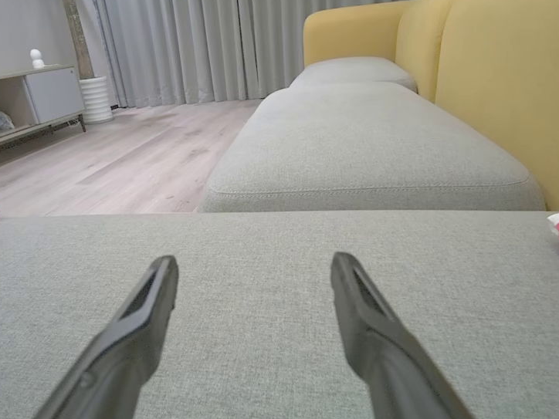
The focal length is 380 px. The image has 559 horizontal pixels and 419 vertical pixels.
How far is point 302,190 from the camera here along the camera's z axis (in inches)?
24.70

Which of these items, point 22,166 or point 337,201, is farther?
point 22,166

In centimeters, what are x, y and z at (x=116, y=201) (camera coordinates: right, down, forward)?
(-67.9, -3.6, 154.2)

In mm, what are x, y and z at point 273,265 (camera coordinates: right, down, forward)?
(-5, 48, 324)

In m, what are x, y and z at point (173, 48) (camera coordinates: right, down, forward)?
(-1.008, -1.518, 3.634)

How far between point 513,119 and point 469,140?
0.428 ft

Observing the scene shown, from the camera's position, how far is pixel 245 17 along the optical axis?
135.86 inches

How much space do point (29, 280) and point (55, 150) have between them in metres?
2.55

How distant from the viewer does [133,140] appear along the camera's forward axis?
2.56 meters

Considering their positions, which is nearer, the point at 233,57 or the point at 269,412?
the point at 269,412

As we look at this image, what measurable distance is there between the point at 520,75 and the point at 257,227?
26.24 inches

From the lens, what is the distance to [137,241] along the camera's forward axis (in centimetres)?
38.9

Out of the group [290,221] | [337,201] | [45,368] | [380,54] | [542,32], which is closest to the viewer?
[45,368]

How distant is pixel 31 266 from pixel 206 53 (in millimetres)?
3622

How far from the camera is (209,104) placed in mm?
3657

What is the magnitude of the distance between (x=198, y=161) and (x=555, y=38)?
156.9 cm

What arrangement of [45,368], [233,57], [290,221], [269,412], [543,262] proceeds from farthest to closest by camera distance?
[233,57] → [290,221] → [543,262] → [45,368] → [269,412]

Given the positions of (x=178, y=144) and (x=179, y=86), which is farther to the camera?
(x=179, y=86)

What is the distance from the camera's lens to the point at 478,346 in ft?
0.77

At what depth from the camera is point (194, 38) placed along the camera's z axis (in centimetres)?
357.1

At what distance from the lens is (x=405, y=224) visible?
0.40 meters

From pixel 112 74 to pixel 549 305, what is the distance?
4.23 metres

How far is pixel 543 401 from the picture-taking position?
0.20 meters
